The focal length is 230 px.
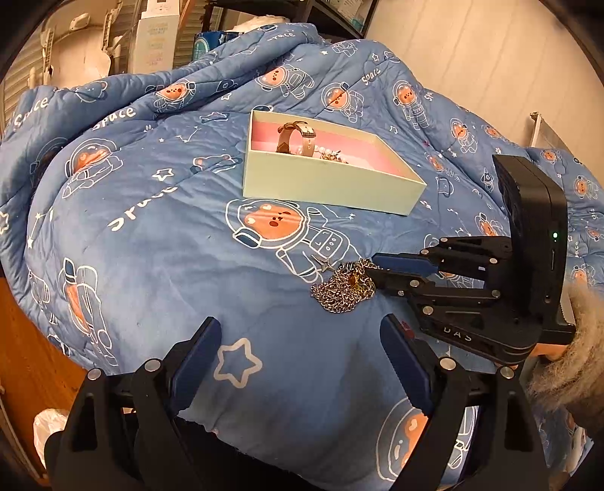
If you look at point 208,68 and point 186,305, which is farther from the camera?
point 208,68

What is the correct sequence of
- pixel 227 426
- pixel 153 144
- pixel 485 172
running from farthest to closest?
1. pixel 485 172
2. pixel 153 144
3. pixel 227 426

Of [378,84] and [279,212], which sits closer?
[279,212]

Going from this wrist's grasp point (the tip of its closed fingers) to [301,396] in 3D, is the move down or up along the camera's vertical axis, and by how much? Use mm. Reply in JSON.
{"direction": "down", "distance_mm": 40}

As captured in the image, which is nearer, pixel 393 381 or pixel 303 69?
pixel 393 381

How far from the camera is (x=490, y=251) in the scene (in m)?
0.14

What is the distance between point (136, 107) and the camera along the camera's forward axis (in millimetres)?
229

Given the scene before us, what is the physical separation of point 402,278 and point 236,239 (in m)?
0.12

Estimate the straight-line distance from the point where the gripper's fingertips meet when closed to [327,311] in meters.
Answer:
0.02

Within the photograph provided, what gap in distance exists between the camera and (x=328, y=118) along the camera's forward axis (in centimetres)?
42.2

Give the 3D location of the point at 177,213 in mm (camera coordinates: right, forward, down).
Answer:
(-98, 164, -33)

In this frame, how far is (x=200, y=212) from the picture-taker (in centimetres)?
17.2

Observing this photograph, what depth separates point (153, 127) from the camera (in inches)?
10.26

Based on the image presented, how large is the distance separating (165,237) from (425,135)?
2.062 ft

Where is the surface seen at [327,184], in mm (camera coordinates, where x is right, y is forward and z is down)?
(25, 212, -67)

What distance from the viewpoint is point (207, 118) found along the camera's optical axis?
315 mm

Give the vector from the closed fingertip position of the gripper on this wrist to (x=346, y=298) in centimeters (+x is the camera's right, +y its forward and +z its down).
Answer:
(3.1, 2.6, -0.4)

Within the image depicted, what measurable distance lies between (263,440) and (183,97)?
45.2 centimetres

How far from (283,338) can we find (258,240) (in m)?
0.08

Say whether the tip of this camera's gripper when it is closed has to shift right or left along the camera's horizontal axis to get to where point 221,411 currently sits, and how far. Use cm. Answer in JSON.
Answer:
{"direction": "left", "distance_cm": 4.0}

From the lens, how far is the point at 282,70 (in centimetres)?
35.2

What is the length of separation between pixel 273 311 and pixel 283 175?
0.12 meters

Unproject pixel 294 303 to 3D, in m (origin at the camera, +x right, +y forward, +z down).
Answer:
(-0.004, 0.141, 0.030)

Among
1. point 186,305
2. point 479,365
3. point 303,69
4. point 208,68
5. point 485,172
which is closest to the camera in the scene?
point 186,305

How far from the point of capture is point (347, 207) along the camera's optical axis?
0.24m

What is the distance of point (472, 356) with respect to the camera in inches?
5.76

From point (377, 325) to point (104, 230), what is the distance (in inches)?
8.40
